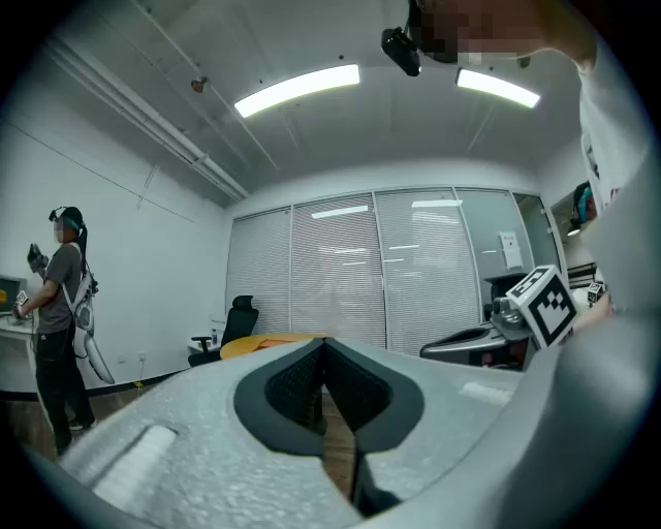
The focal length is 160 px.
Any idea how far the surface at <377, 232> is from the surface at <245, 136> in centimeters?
~265 centimetres
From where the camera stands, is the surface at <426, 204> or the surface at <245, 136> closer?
the surface at <426, 204>
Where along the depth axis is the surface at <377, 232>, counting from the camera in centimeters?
~179 centimetres
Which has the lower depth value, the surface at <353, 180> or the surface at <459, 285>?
the surface at <459, 285>
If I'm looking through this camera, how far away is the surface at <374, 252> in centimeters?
~175 centimetres
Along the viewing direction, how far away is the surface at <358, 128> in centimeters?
~213 centimetres
